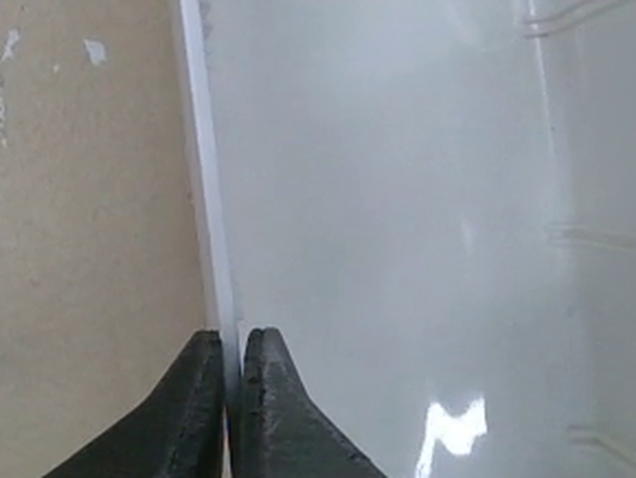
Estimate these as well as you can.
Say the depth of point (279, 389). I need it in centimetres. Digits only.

11.2

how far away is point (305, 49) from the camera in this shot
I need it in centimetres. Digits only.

22.0

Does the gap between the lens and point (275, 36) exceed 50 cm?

No.

